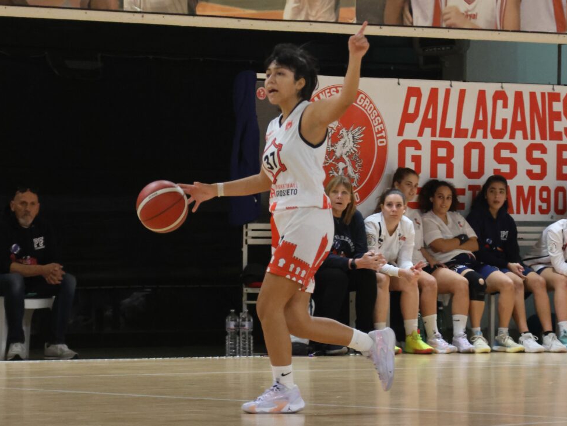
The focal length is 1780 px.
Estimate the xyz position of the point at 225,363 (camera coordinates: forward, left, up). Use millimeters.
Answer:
(12322, 399, -1043)

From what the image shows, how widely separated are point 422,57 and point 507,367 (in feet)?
22.7

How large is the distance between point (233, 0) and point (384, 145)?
2826mm

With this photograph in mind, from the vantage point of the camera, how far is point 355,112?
15.4 meters

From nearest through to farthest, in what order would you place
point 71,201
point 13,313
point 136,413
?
point 136,413
point 13,313
point 71,201

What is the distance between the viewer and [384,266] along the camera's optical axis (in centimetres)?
1374

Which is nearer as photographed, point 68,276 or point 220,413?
point 220,413

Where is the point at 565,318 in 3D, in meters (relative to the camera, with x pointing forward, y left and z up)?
(14.80, -2.35, -0.87)

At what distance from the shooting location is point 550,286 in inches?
594

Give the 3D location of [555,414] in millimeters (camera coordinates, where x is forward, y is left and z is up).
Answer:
(6602, -1010, -747)

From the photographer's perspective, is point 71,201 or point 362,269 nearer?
point 362,269

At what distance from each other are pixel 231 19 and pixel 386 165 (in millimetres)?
2868

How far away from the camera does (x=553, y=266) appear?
1507 centimetres

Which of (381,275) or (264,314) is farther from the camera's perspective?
(381,275)

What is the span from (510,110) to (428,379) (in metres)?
6.82

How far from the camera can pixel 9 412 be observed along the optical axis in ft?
23.0

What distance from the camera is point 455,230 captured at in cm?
1509

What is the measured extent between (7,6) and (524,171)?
5.55m

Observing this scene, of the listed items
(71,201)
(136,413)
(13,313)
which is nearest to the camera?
(136,413)

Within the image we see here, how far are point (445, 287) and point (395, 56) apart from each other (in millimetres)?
3842

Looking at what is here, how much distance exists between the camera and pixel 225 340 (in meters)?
16.3

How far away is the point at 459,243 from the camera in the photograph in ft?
48.8

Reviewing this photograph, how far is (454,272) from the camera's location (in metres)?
14.6
